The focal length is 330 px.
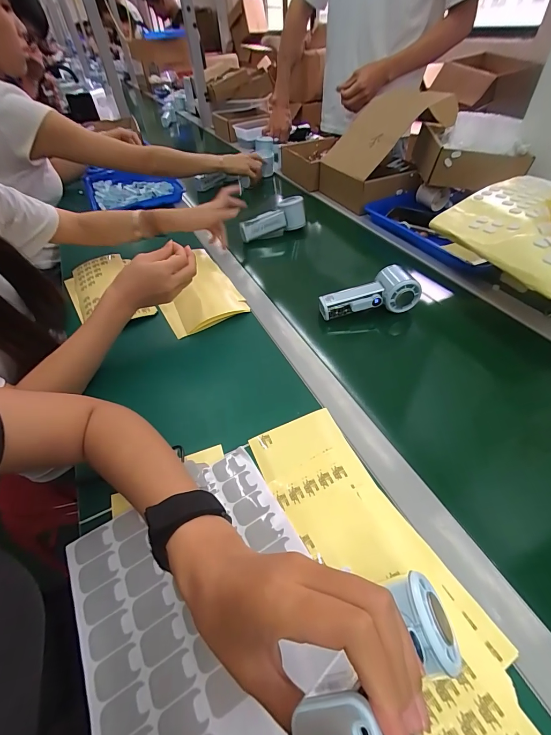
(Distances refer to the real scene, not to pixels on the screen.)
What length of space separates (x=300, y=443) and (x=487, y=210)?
1.601 feet

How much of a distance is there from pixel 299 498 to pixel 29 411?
0.260m

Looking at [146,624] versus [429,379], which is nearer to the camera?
[146,624]

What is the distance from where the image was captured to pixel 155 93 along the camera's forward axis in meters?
1.861

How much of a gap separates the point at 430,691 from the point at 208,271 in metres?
0.616

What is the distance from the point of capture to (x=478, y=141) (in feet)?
2.175

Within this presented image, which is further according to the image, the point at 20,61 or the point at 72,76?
the point at 72,76

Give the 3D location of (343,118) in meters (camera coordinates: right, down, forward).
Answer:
(0.224, -0.824, 1.095)

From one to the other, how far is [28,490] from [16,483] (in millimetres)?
24

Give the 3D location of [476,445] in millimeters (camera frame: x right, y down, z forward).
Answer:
(611, 237, 1007)

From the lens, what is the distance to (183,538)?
0.751 feet

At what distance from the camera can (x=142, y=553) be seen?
0.316m

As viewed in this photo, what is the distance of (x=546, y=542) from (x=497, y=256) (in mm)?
877

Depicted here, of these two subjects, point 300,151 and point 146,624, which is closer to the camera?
point 146,624

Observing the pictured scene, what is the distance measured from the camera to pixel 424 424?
1.070 metres

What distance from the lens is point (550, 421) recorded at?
0.549 m

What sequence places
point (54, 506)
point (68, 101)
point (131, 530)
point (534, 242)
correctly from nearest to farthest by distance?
1. point (131, 530)
2. point (534, 242)
3. point (54, 506)
4. point (68, 101)

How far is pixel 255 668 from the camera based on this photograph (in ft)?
0.550

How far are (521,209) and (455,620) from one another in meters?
0.546

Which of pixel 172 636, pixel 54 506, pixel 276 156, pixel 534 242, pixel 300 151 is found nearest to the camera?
pixel 172 636

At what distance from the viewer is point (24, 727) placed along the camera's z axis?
8.21 inches

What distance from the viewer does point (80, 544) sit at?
1.071ft

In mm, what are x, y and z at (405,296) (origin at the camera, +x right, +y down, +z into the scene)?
(203, -110, 517)
